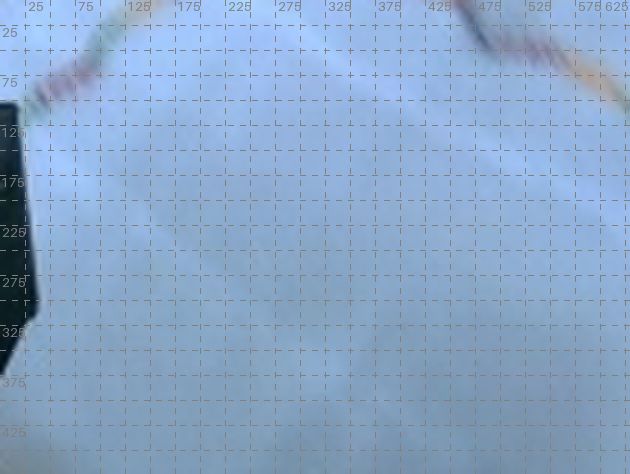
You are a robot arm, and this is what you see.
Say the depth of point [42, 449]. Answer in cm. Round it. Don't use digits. Sixteen centimetres
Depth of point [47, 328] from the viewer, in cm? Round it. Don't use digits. Seventeen centimetres
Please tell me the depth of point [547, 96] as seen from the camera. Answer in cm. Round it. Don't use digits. Eighteen centimetres
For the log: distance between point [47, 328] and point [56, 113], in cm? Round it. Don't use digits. Four centimetres
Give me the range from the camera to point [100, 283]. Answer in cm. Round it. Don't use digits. Seventeen centimetres
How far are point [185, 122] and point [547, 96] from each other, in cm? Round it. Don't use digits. Seven centimetres
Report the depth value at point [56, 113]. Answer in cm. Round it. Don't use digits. Nineteen centimetres
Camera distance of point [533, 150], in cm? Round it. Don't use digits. Seventeen centimetres
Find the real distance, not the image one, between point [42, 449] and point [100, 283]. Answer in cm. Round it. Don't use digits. Three centimetres
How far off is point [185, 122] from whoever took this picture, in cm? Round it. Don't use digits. Eighteen centimetres
